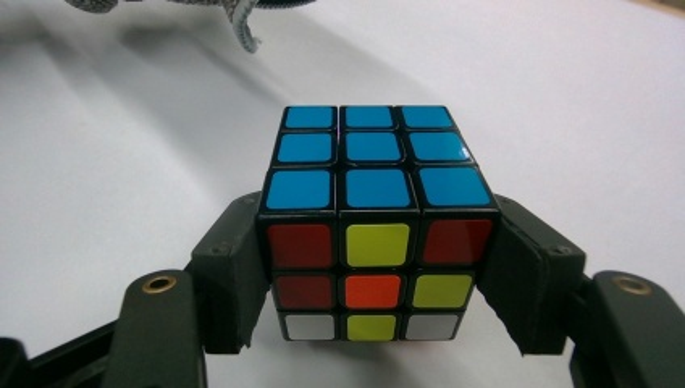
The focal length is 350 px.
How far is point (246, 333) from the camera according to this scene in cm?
7.1

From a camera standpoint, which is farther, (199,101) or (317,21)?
(317,21)

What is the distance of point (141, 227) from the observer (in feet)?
0.504

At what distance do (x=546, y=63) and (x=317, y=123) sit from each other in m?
0.224

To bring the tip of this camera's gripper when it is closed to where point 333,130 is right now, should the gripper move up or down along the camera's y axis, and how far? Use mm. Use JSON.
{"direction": "up", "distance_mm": 25}

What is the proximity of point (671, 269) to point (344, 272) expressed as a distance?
0.154m

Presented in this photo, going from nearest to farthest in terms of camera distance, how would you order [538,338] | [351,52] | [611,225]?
1. [538,338]
2. [611,225]
3. [351,52]

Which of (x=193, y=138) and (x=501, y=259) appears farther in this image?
(x=193, y=138)

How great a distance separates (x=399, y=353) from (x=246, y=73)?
19.2 centimetres

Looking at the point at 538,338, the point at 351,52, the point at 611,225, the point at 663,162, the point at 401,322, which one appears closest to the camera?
the point at 538,338

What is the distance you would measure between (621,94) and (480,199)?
22.4cm

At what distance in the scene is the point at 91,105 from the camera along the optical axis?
20.5cm

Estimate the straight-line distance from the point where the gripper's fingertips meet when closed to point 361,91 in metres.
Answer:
0.131

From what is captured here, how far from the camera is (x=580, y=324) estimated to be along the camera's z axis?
62 millimetres

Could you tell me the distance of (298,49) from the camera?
0.252 meters

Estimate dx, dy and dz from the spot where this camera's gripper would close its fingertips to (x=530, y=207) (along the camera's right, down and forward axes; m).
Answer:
(0.081, 0.000, 0.054)

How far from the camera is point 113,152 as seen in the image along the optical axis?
0.597ft

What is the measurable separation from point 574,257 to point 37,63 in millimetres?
312

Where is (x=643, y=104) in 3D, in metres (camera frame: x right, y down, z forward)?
(0.193, -0.057, 0.223)

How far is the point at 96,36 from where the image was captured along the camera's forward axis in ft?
0.843

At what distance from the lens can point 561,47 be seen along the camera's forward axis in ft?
0.873

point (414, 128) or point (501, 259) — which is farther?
point (414, 128)

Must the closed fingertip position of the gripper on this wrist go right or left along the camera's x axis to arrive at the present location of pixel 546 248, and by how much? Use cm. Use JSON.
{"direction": "right", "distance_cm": 3.0}

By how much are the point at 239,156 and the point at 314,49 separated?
114 millimetres

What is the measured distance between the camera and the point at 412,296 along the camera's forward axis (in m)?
0.090

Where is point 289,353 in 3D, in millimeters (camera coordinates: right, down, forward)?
(-18, 56, 123)

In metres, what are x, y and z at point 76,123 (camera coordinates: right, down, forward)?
(-0.149, -0.039, 0.195)
